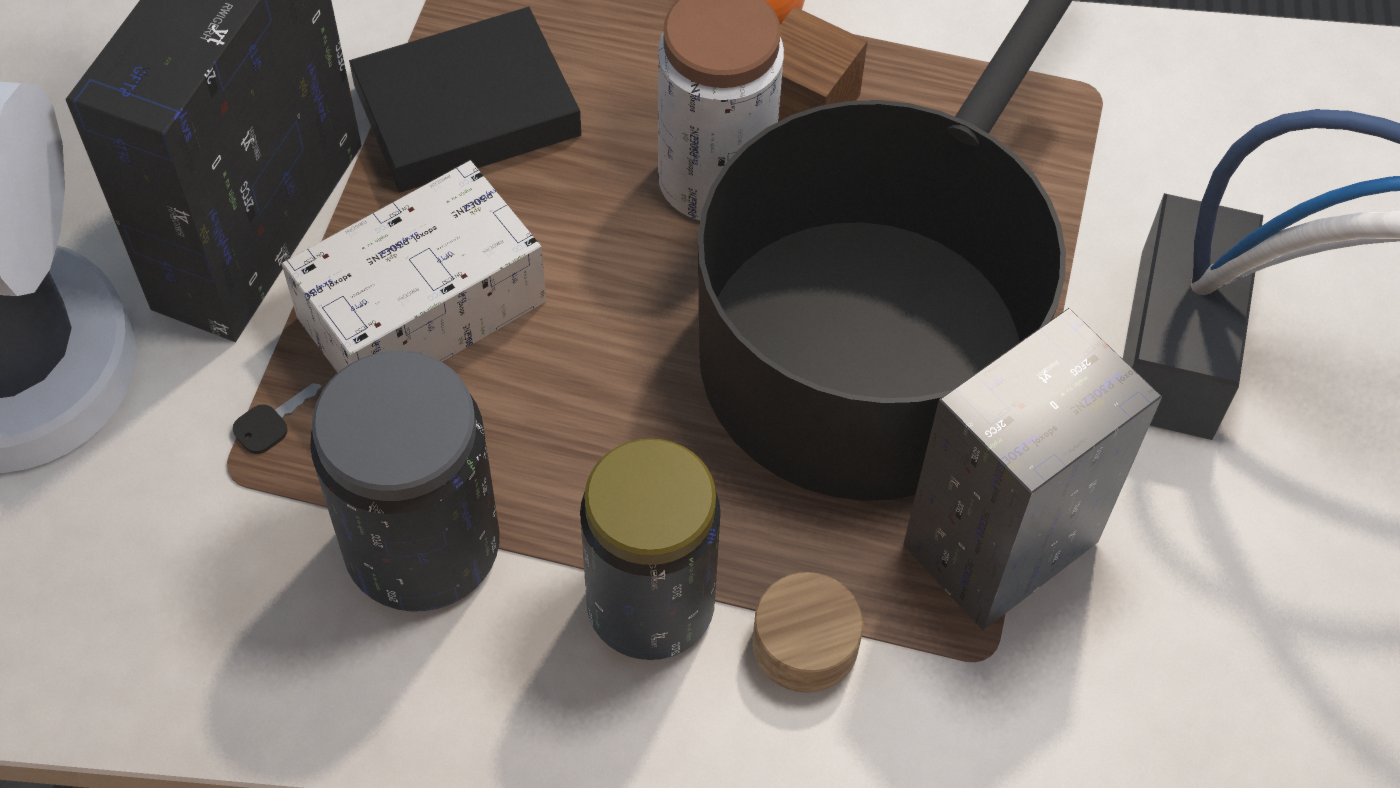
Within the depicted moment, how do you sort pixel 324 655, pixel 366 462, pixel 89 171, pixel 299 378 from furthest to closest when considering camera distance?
pixel 89 171 > pixel 299 378 > pixel 324 655 > pixel 366 462

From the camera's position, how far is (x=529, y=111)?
1.22 metres

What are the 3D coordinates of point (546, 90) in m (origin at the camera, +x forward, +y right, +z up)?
(1.227, -0.096, 0.190)

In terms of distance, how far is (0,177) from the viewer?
3.128 feet

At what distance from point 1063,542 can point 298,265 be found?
1.493 ft

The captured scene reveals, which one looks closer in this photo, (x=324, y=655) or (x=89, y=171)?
(x=324, y=655)

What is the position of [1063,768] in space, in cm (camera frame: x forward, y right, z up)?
(103.7, 19.2, -19.8)

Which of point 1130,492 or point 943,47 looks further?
point 943,47

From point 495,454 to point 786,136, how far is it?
246 mm

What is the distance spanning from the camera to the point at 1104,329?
1178 millimetres

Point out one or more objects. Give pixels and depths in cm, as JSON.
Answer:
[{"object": "jar", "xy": [406, 479], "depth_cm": 95.4}, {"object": "cylinder", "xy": [807, 632], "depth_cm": 104.0}]

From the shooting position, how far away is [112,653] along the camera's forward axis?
1.06m

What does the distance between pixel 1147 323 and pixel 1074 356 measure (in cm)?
14.8

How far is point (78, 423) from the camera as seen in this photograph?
1.10 m

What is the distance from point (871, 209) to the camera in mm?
1196

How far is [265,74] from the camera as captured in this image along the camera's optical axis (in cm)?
107.4

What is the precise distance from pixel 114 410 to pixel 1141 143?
65.3cm

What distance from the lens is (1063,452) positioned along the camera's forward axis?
0.95 meters
